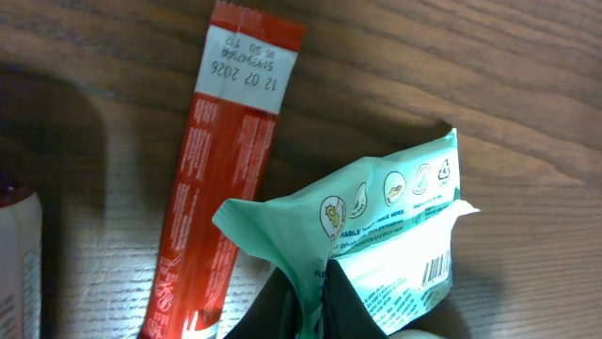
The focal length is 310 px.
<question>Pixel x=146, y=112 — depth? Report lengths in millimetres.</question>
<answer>Around 108 mm.</answer>
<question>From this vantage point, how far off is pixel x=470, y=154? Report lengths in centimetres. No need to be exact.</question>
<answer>Depth: 16 cm.</answer>
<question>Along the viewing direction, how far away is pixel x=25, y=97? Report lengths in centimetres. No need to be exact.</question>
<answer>10 cm, roughly.</answer>
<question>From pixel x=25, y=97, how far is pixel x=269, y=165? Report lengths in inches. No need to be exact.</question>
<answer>About 3 in, straight-line.</answer>
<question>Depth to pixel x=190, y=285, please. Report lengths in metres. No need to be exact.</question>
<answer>Maybe 0.11 m.</answer>
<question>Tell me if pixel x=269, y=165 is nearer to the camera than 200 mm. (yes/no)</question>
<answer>yes</answer>
